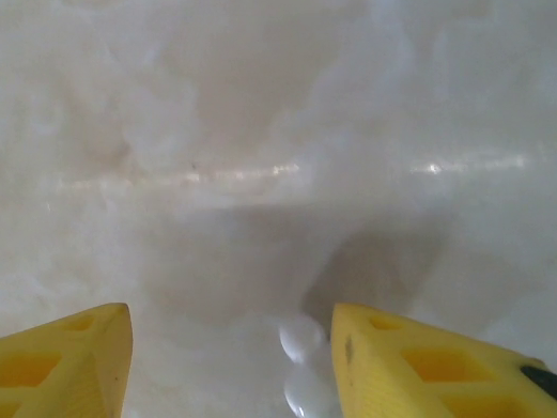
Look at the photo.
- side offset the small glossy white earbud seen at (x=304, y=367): Right 2.1 cm.
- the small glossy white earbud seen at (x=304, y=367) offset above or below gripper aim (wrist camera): Down 3.3 cm.
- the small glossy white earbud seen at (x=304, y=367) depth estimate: 12.1 cm.
